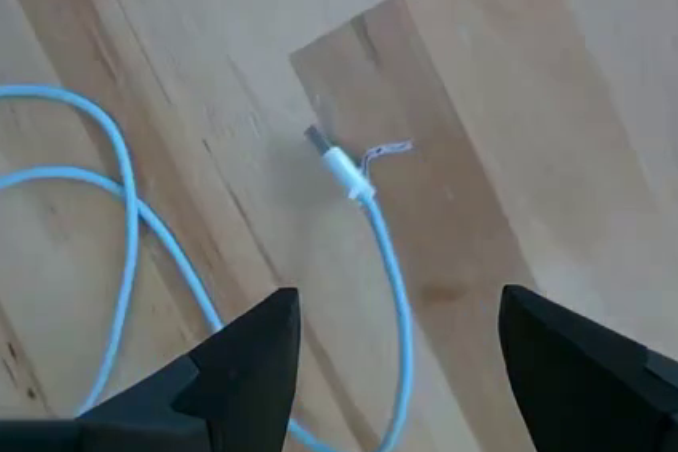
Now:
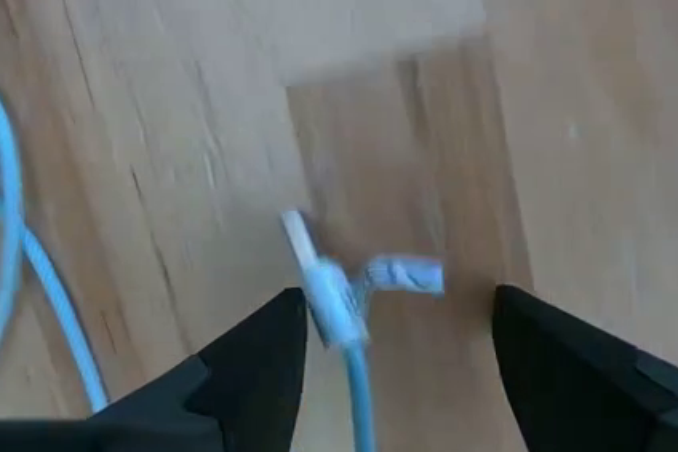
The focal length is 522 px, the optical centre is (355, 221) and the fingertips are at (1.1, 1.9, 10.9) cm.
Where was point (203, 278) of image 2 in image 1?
[264, 198]
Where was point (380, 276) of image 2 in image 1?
[372, 153]
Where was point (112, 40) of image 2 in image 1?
[175, 59]
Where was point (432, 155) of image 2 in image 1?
[387, 75]
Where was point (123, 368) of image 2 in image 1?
[221, 285]
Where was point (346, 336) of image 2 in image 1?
[359, 188]
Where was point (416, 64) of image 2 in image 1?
[363, 18]
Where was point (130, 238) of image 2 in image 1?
[209, 185]
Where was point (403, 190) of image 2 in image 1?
[375, 98]
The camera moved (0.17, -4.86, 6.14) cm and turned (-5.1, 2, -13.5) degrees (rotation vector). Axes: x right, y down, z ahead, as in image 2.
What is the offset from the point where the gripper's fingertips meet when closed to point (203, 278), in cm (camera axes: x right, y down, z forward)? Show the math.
In image 1: (264, 198)
Lens distortion: small
With the camera's turn undone = (264, 198) rotated by (5.1, -2, 13.5) degrees = (258, 128)
Parallax in y = 128 − 278 = -150 px
Pixels from centre = 128 − 221 = -93 px
Depth = (focal length × move down − pixels from centre × move ahead) / parallax = (522 × (-4.86) − (-93) × 6.14) / (-150) = (-2536.92 − (-571.02)) / (-150) = -1965.9 / (-150) = 13.1 cm
Right of the camera = (x − centre x) × depth / focal length = (203 − 355) × 13.1 / 522 = -3.8 cm
Down from the camera = (y − centre y) × depth / focal length = (278 − 221) × 13.1 / 522 = 1.4 cm
From the fingertips = (right, down, depth) − fingertips = (-3.8, 1.4, 13.1) − (1.1, 1.9, 10.9) = (-4.9, -0.5, 2.2) cm
Would closing now pinch that exact spot? no
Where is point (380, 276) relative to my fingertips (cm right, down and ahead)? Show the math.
In image 1: (372, 153)
Lens distortion: small
With the camera's turn undone = (372, 153) rotated by (5.1, -2, 13.5) degrees = (375, 109)
Parallax in y = 109 − 276 = -167 px
Pixels from centre = 109 − 221 = -112 px
Depth = (focal length × move down − pixels from centre × move ahead) / parallax = (522 × (-4.86) − (-112) × 6.14) / (-167) = (-2536.92 − (-687.68)) / (-167) = -1849.24 / (-167) = 11.1 cm
Right of the camera = (x − centre x) × depth / focal length = (380 − 355) × 11.1 / 522 = 0.5 cm
Down from the camera = (y − centre y) × depth / focal length = (276 − 221) × 11.1 / 522 = 1.2 cm
From the fingertips = (right, down, depth) − fingertips = (0.5, 1.2, 11.1) − (1.1, 1.9, 10.9) = (-0.6, -0.7, 0.2) cm
Would closing now pinch that exact spot? yes
